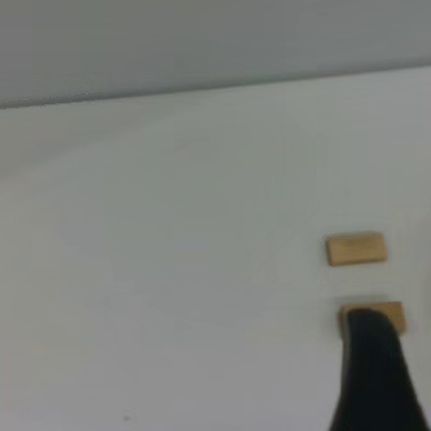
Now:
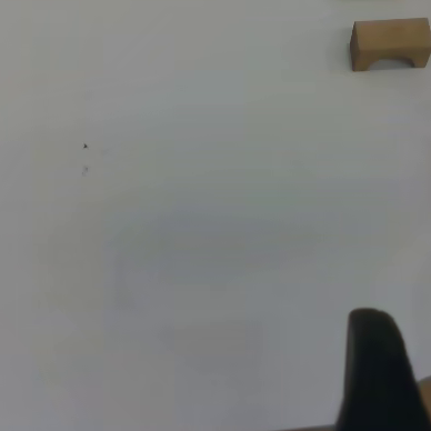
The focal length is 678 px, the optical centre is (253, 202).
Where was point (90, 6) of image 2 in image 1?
[124, 279]
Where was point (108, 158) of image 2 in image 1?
out of view
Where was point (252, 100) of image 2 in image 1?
[260, 370]
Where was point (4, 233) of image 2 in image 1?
out of view
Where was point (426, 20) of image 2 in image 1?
[400, 304]
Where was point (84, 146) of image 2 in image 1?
[125, 419]
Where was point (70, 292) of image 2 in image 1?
out of view
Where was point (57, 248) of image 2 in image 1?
out of view
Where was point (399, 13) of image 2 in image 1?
[378, 282]
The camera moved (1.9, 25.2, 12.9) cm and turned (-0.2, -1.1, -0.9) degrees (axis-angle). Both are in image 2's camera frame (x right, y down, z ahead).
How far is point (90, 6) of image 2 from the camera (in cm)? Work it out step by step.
Same point in image 1: (124, 279)
Lens distortion: small
Corrected for the turn = (124, 279) rotated by (0.2, 1.1, 0.9) degrees = (136, 274)
Disparity in y = 274 − 6 = 268 px
Pixels from centre = 274 − 202 = 72 px
Depth = (focal length × move down − pixels from centre × move ahead) / disparity = (678 × 25.2 − 72 × 12.9) / 268 = (17085.6 − 928.8) / 268 = 16156.8 / 268 = 60.3 cm
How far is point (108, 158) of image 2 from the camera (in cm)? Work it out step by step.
Same point in image 1: out of view, so can't triangulate
Depth by eye ≈ 53.6 cm
